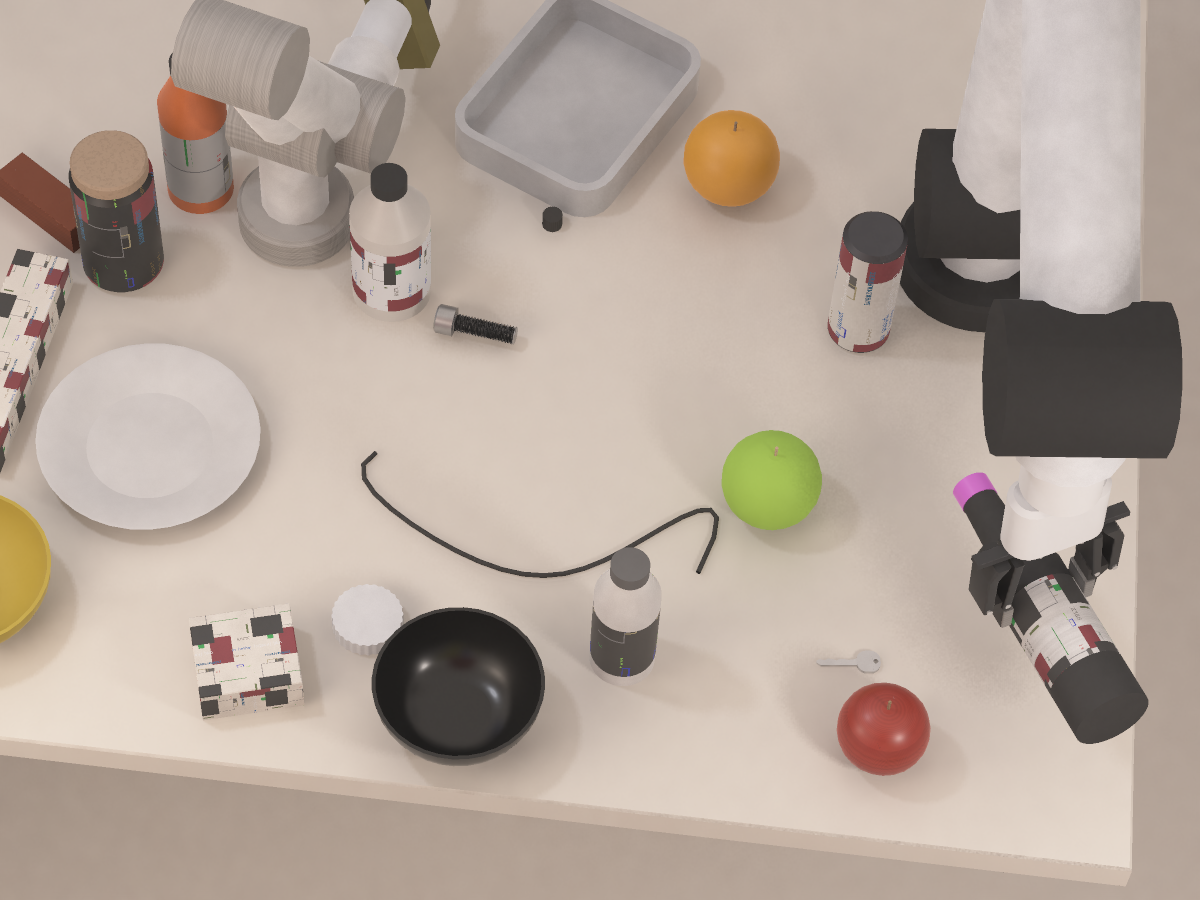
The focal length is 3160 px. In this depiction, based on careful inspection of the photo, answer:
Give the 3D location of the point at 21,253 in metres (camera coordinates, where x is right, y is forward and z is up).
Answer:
(-0.483, 2.638, 0.164)

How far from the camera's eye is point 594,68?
2.816 metres

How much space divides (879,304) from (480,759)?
523mm

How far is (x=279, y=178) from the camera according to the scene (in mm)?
2617

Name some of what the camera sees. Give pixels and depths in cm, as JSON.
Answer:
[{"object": "box", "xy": [246, 661], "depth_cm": 243.4}]

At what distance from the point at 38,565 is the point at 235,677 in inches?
7.59

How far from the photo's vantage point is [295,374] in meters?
2.627

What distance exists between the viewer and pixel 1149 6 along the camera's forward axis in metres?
3.937

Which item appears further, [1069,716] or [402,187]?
[402,187]

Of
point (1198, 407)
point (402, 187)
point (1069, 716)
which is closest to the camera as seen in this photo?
point (1069, 716)

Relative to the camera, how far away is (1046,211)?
216.7cm

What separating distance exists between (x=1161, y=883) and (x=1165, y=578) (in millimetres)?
371

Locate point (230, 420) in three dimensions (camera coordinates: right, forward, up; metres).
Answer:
(-0.302, 2.586, 0.024)

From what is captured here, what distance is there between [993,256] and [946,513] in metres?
0.220

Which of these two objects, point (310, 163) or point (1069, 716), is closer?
point (1069, 716)

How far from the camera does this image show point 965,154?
2547 mm

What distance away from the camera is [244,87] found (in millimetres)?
2393

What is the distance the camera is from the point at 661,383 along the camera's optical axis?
103.79 inches
